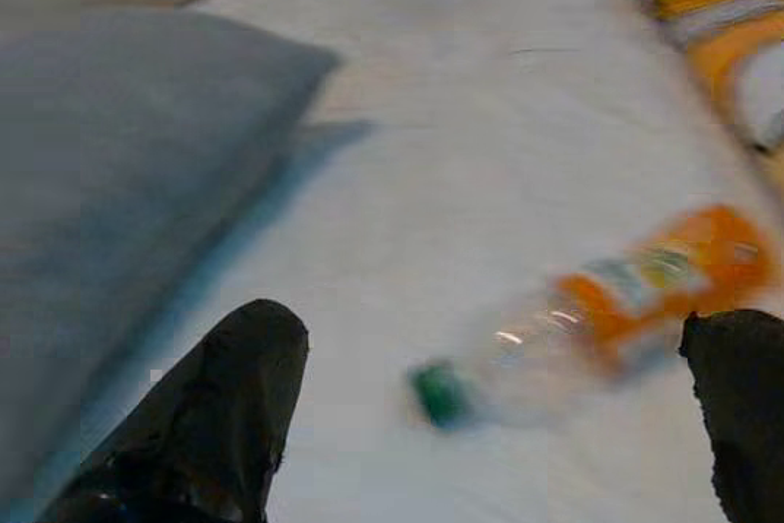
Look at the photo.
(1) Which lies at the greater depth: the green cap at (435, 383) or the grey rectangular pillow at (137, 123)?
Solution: The grey rectangular pillow.
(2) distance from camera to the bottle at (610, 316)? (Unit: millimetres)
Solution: About 266 millimetres.
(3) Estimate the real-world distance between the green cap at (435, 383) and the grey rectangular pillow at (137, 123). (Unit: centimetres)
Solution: About 24.1 centimetres.
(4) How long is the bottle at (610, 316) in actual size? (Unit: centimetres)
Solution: About 18.0 centimetres.
